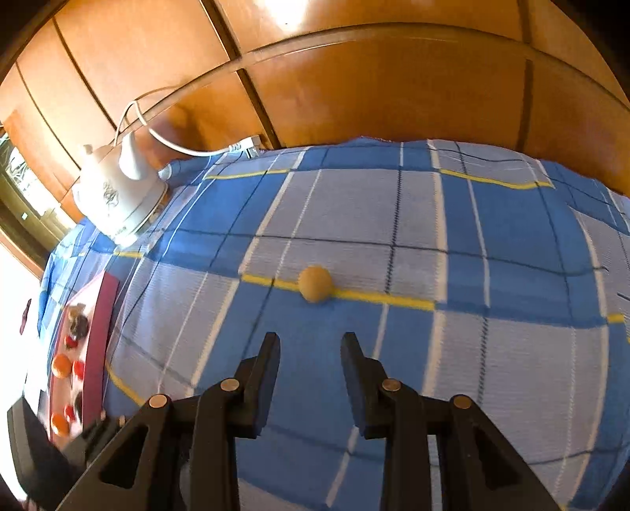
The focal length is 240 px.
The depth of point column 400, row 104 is 24.1 centimetres.
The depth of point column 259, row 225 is 24.7 centimetres.
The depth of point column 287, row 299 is 19.2 centimetres.
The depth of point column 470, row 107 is 20.2 centimetres.
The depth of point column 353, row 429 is 12.8 centimetres.
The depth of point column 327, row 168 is 26.7 centimetres.
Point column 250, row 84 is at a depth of 26.9 centimetres.
